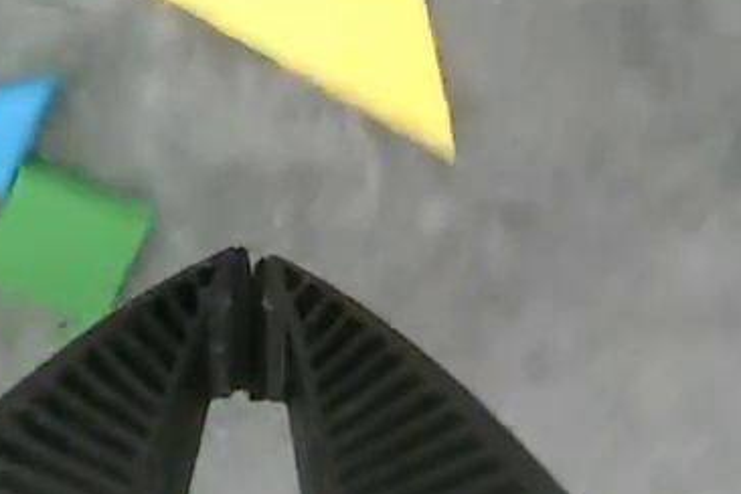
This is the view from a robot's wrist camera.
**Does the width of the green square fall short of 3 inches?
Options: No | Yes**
Yes

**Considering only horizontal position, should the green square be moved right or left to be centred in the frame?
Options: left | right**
right

